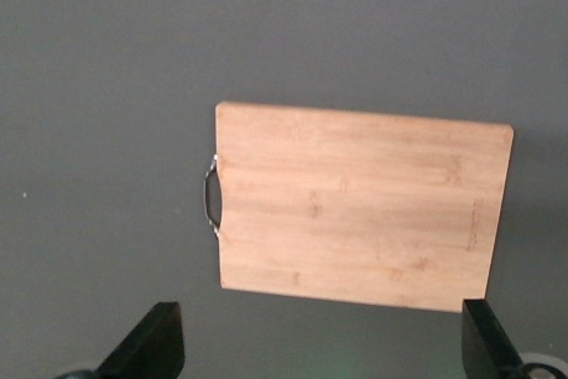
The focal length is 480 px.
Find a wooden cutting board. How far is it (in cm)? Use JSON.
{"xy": [348, 206], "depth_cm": 56.1}
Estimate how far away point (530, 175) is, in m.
0.55
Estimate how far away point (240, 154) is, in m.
0.55
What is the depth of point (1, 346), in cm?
67.9
